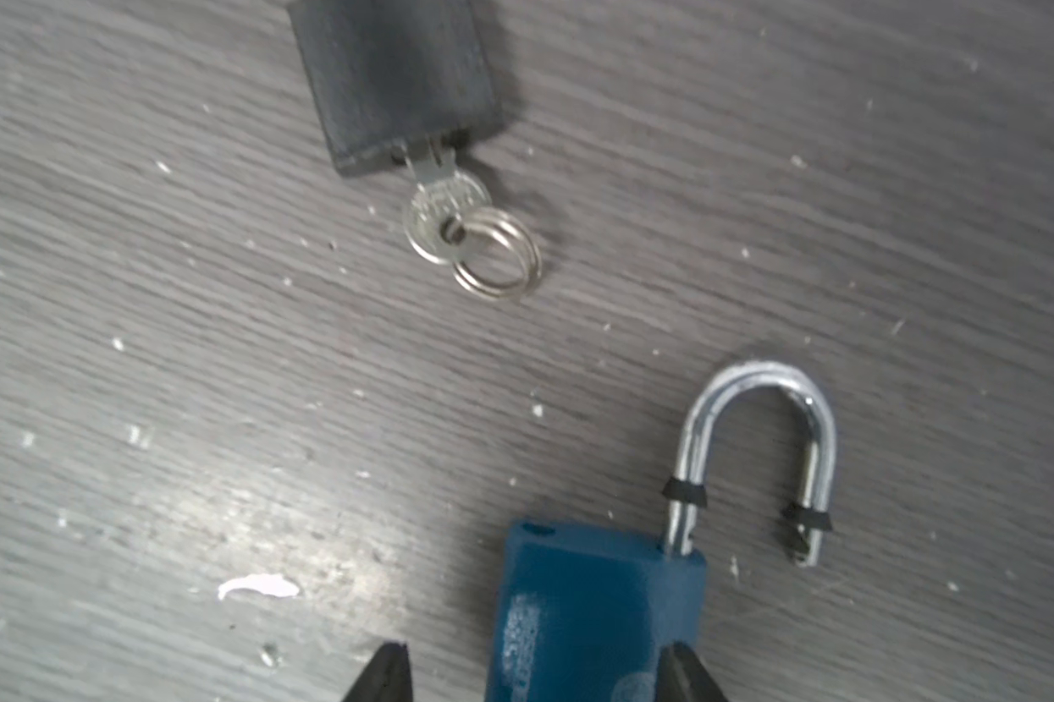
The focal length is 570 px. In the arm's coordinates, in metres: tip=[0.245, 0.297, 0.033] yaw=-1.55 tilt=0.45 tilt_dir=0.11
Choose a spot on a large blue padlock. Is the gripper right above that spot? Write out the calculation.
Large blue padlock: pixel (599, 589)
Going straight down, the gripper lands at: (532, 644)
Gap right in the image ≈ 0.012 m
Gap up in the image ≈ 0.010 m
Image right, in the arm's axes = (cos(yaw), sin(yaw)) = (cos(-1.55), sin(-1.55)) = (0.021, -1.000)
Image up, in the arm's axes = (-sin(yaw), cos(yaw)) = (1.000, 0.021)
Move = gap right * image right + gap up * image up = 0.012 * (0.021, -1.000) + 0.010 * (1.000, 0.021) = (0.010, -0.012) m
Goal = tip + move = (0.245, 0.297) + (0.010, -0.012) = (0.255, 0.285) m
Distance to move = sqrt(0.010^2 + (-0.012)^2) = 0.016 m
Lined up (within 0.02 m)? 0.016 < 0.02, so yes
